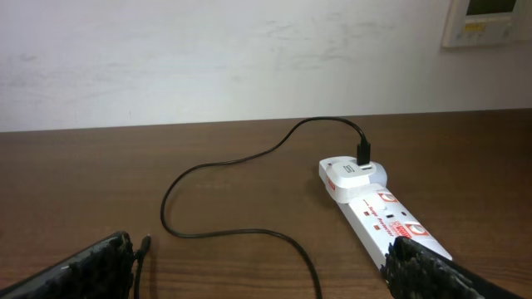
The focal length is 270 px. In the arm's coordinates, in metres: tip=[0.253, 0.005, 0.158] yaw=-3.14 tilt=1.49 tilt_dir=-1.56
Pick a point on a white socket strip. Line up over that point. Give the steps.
White socket strip: at (375, 207)
Going straight down, the gripper lands: below the picture
Error right in the picture: about 0.115 m
Error up in the picture: about 0.174 m
Picture right, in the arm's axes = (cos(yaw), sin(yaw)) = (cos(-3.14), sin(-3.14)) = (-1.000, -0.002)
Picture up, in the arm's axes = (-sin(yaw), cos(yaw)) = (0.002, -1.000)
Move = error right * picture right + error up * picture up = 0.115 * (-1.000, -0.002) + 0.174 * (0.002, -1.000) = (-0.115, -0.174) m
New position = tip + move = (0.253, 0.005) + (-0.115, -0.174) = (0.138, -0.169) m
Length of the move = sqrt((-0.115)^2 + (-0.174)^2) = 0.209 m
Lined up before moving (within 0.02 m)? 0.209 >= 0.02, so no
